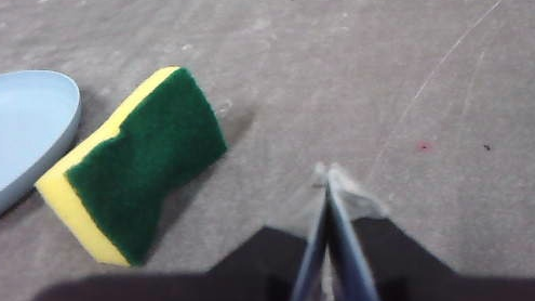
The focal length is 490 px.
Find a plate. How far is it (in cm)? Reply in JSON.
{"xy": [28, 109], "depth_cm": 42.0}
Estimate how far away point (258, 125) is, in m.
0.354
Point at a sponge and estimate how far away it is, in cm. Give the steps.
Pixel: (107, 187)
Endpoints: (74, 235), (211, 109)
Apparent size = √((211 − 74)² + (235 − 109)²) = 186 px
Actual size ≈ 10.4 cm
Depth = focal length × actual size ÷ apparent size = 490 × 10.4 ÷ 186 = 27.4 cm
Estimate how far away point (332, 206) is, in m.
0.112
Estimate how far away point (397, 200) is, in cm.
27.4
